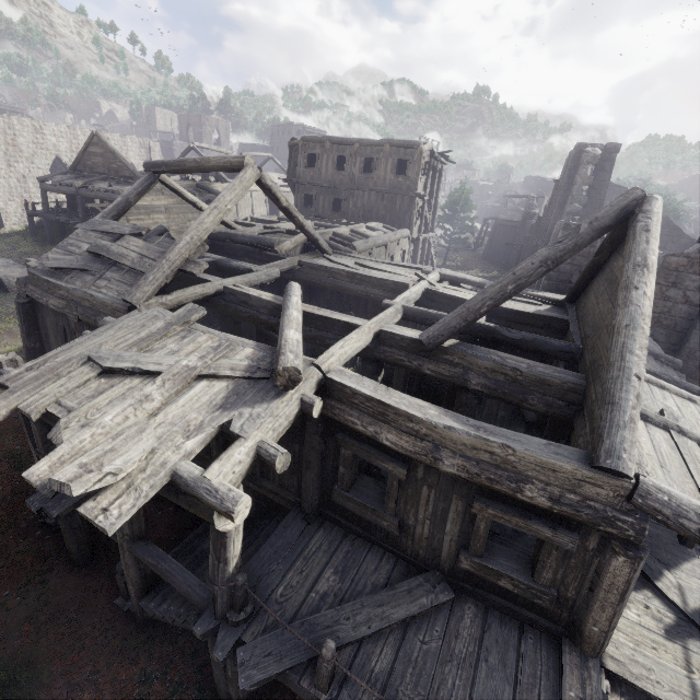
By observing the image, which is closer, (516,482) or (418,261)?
(516,482)

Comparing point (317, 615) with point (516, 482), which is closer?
point (516, 482)

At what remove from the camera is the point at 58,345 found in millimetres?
9930

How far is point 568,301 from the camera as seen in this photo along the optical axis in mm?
11000

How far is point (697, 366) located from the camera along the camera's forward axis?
39.1ft

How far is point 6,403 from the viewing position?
532 centimetres

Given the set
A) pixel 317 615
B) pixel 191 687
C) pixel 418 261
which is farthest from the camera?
pixel 418 261

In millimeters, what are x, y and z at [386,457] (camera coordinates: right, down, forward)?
(607, 1784, 5797)

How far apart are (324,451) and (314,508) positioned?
1301 millimetres

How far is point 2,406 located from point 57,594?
16.9 ft

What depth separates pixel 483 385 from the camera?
7.08 meters

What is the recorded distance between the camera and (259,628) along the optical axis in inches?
206

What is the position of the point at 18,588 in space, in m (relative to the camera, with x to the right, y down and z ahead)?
(-7.22, 5.20, 7.62)

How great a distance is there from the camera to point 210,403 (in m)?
5.30

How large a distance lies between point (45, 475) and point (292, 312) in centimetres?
453

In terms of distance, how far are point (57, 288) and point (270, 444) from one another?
26.6ft

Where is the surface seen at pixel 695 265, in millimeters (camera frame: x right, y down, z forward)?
(11161, -2742, 11320)

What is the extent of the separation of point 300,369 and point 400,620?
13.7ft

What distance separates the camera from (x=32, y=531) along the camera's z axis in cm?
875

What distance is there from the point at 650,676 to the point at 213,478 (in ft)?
22.5

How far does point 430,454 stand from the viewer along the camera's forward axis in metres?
5.26

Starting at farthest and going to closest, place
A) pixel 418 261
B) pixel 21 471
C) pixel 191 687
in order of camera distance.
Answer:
pixel 418 261, pixel 21 471, pixel 191 687

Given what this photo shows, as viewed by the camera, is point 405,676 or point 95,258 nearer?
point 405,676
